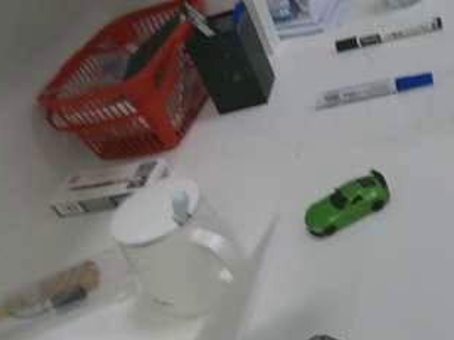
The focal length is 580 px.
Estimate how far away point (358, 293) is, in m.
0.47
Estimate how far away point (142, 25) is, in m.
0.88
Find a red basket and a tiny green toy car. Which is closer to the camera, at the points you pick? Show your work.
Red basket: at (139, 115), depth ~ 70.1 cm
Tiny green toy car: at (361, 196), depth ~ 52.6 cm
Compare the depths: 52.6 < 70.1
Answer: tiny green toy car
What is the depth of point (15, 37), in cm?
73.4
